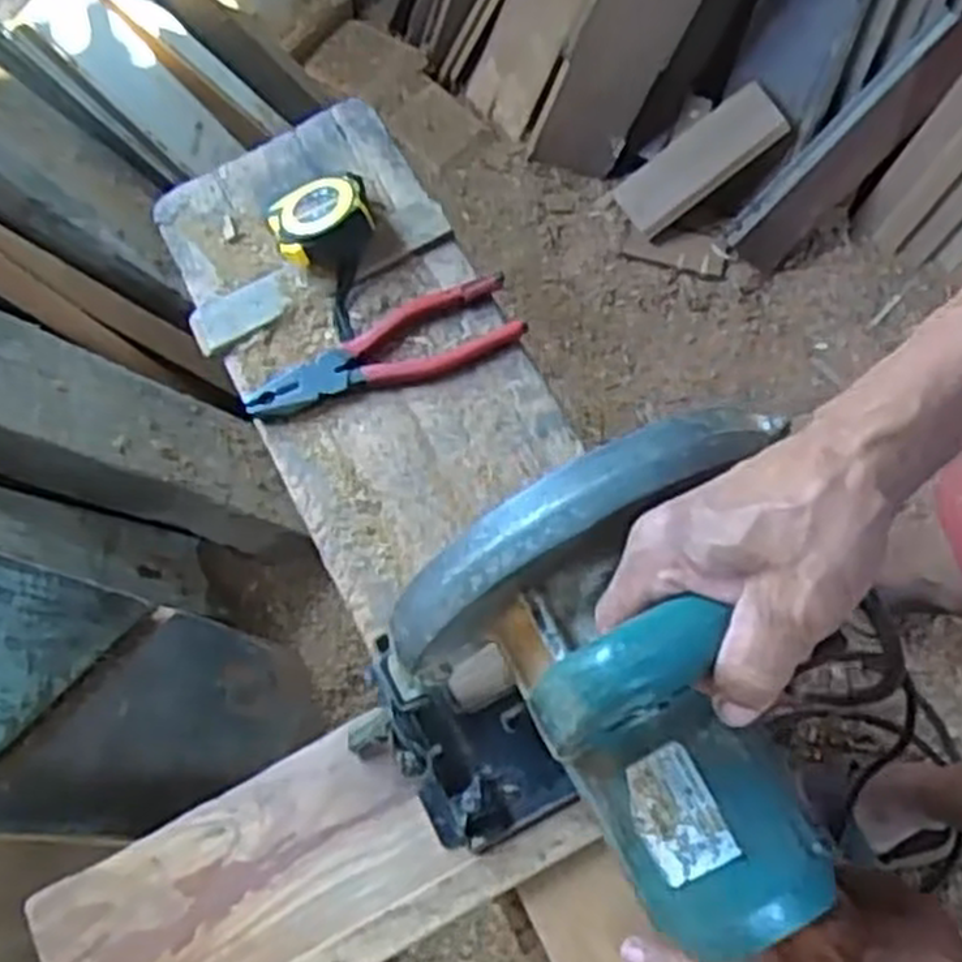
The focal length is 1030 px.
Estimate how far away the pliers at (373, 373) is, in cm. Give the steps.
Edges: (246, 411), (523, 320)
Actual size across the view ≈ 20.1 cm
Size in pixels = sqrt((523 - 246)^2 + (411 - 320)^2) = 292 px
Distance from the camera = focal length * actual size / size in pixels = 1030 * 20.1 / 292 = 70.9 cm
